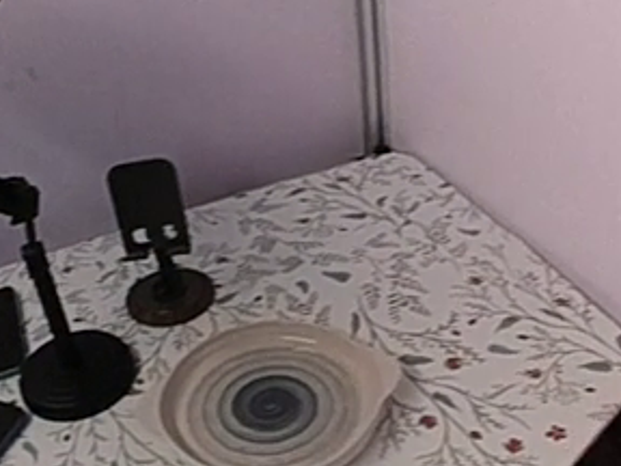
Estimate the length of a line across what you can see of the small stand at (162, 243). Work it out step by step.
Physical size ~ 16.5 cm
Edges: (149, 159), (175, 323)
Size in pixels = sqrt((175 - 149)**2 + (323 - 159)**2) = 166 px
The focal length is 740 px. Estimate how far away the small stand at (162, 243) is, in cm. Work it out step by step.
Depth = focal length * physical size / size in pixels = 740 * 16.5 / 166 = 73.6 cm
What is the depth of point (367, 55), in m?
0.933
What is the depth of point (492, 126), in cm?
75.0
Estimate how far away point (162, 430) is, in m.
0.587
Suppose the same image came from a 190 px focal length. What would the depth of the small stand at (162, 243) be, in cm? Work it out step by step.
Depth = focal length * physical size / size in pixels = 190 * 16.5 / 166 = 18.9 cm
